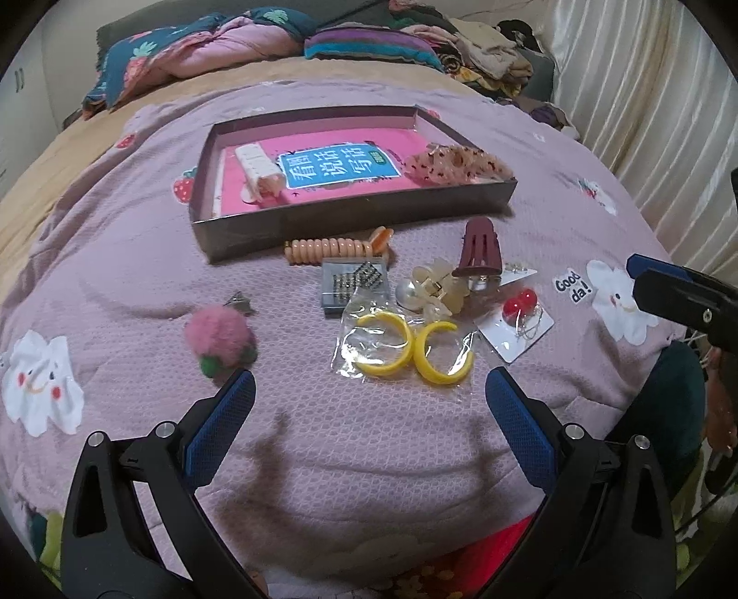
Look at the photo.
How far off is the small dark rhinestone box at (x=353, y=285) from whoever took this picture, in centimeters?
That's 18.0 cm.

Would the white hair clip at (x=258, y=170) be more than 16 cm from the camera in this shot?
yes

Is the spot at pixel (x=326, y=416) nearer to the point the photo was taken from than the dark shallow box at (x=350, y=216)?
yes

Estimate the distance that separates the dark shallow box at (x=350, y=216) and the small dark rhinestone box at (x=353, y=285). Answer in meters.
Somewhere around 0.063 m.

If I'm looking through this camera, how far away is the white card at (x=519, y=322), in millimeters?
Roughly 186 mm.

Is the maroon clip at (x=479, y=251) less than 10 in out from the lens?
yes

